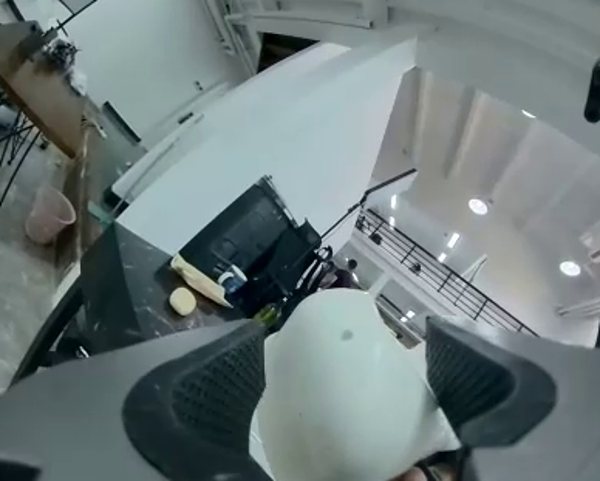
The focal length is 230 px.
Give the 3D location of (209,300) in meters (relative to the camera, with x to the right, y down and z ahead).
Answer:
(-0.279, 0.187, 0.723)

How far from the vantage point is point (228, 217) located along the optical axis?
1469mm

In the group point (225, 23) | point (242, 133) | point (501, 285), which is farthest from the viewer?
point (501, 285)

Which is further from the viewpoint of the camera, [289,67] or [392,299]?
[392,299]

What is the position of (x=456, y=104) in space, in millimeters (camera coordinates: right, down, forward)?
(3729, -3275, 4249)

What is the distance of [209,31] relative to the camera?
3027 mm

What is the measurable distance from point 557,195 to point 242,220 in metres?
6.60

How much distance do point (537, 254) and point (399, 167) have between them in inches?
206.35

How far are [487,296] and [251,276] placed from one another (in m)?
6.53

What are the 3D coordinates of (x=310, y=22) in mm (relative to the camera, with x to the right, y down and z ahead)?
(1, -2083, 1701)

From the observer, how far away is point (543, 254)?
4.54 m

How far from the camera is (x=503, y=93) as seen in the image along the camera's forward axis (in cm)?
92.1

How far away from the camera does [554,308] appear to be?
4329mm

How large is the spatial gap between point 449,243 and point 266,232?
612.4 cm

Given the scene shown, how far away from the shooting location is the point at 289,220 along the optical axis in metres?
1.77

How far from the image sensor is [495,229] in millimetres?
5338

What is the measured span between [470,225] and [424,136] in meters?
3.01

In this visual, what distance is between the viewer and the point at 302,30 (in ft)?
6.10

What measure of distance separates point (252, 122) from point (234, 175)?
0.890ft

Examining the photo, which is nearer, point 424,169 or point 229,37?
point 229,37

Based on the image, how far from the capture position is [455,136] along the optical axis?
4.95 meters

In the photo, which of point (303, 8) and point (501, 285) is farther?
point (501, 285)

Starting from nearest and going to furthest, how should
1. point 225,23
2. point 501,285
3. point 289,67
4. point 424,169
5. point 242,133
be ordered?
point 242,133
point 289,67
point 225,23
point 501,285
point 424,169
